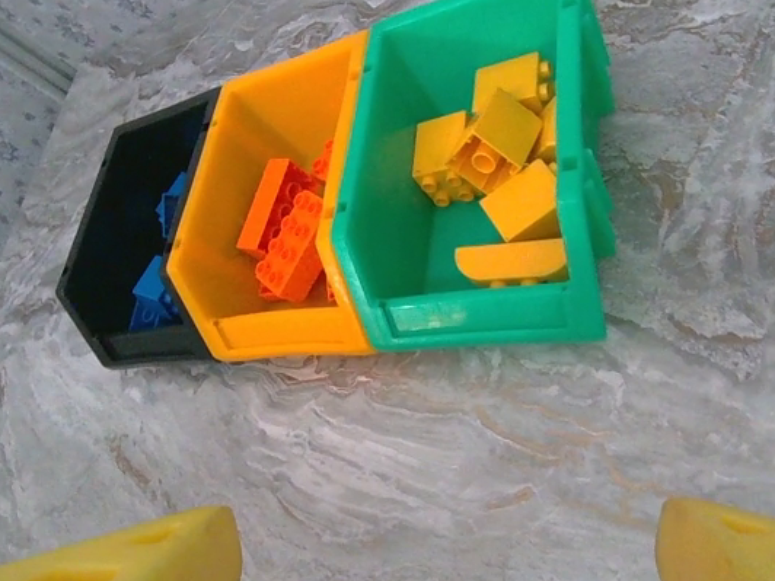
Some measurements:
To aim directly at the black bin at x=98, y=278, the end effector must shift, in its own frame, down.
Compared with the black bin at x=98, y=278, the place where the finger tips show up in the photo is lower.
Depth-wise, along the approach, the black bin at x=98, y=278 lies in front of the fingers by 311 mm.
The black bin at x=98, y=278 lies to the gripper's left.
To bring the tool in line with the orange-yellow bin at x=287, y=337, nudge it left.
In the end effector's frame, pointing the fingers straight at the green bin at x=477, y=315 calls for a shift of 16 mm to the right and 41 mm down.
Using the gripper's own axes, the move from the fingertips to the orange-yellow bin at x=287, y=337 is 88 mm to the left, 77 mm down and 217 mm forward.
